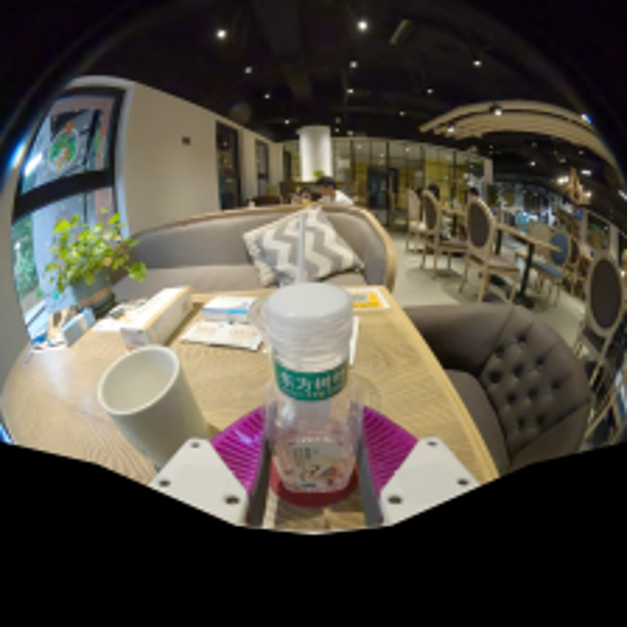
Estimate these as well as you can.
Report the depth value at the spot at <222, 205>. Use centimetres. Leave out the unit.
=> 354.0
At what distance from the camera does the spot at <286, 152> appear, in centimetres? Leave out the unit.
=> 528.2
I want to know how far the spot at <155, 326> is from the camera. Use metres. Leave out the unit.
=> 0.333
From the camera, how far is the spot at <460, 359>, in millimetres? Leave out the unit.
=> 617
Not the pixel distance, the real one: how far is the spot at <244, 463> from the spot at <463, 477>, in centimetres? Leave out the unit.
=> 9.0
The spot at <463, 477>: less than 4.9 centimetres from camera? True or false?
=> false
